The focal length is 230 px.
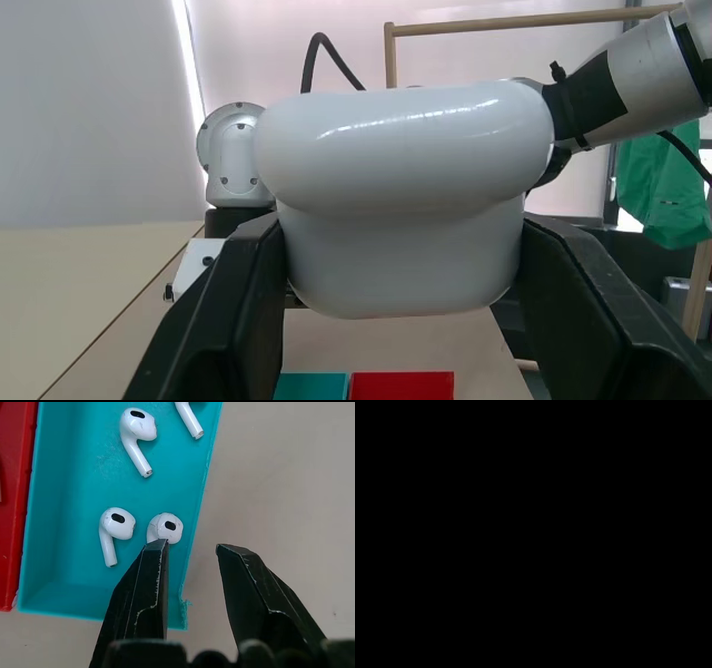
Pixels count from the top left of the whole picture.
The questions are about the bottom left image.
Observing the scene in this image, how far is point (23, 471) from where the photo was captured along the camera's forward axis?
0.384 feet

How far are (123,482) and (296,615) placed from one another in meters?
0.119

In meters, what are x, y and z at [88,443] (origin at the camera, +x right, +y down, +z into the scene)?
(-0.053, -0.055, 0.137)

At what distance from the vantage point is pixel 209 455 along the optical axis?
0.141m

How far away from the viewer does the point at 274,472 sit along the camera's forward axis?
0.490 ft

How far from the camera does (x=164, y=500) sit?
0.146 metres

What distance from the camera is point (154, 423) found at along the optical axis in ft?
0.438

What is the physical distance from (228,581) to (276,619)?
0.084 ft

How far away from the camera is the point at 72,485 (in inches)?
5.30

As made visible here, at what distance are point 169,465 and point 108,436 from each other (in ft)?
0.132

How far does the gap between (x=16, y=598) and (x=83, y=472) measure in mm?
79

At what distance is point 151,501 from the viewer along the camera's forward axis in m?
0.147

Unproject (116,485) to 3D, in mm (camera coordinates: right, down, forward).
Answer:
(-38, -31, 145)

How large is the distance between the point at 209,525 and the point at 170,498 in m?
0.030

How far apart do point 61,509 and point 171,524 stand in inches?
2.50

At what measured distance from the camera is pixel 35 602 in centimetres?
12.4

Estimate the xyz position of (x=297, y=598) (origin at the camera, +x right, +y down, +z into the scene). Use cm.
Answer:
(3.4, 1.8, 6.6)

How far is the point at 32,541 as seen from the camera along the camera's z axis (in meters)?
0.117
